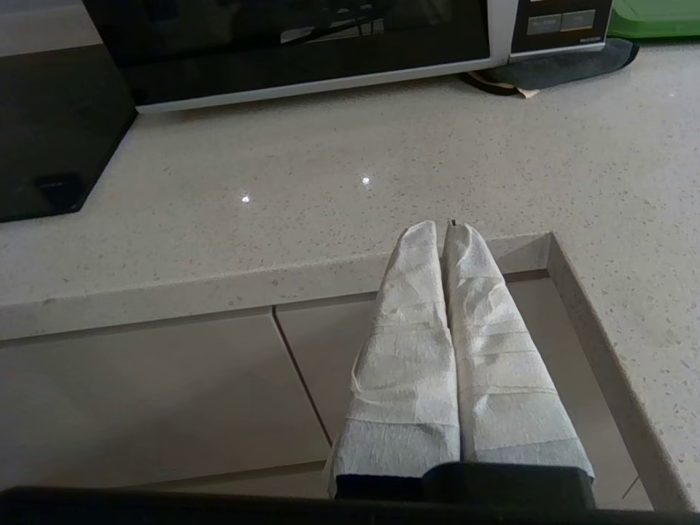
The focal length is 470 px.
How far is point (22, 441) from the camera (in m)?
0.420
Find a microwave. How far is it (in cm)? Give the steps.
Pixel: (203, 52)
Opposite edges: (111, 56), (537, 56)
Size in pixels = 537 - 111 = 426 px
Actual size ≈ 40.8 cm
Depth = focal length * actual size / size in pixels = 470 * 40.8 / 426 = 45.0 cm
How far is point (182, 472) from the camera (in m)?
0.499
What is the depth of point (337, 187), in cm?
40.4
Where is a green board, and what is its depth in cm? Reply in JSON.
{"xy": [673, 22], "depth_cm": 51.2}
